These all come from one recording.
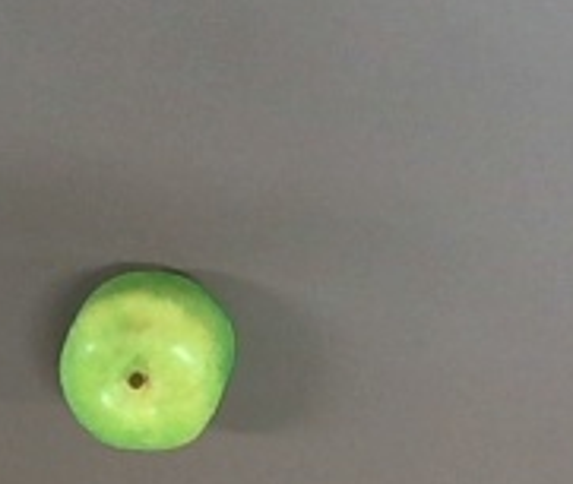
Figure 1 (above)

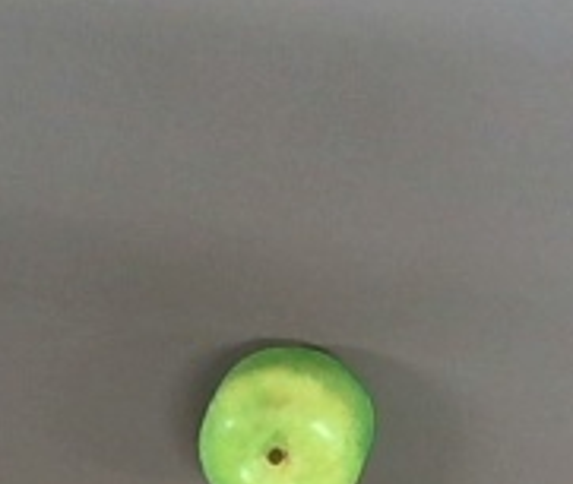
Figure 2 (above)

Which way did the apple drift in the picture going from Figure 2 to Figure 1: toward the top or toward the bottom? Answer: Toward the top
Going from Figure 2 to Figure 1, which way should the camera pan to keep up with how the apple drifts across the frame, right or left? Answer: Left
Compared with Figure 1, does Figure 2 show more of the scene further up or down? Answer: Up
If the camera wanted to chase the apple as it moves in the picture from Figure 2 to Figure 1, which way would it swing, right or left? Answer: Left
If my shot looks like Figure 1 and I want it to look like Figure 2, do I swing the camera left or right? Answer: Left
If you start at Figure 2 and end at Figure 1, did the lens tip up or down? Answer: Down
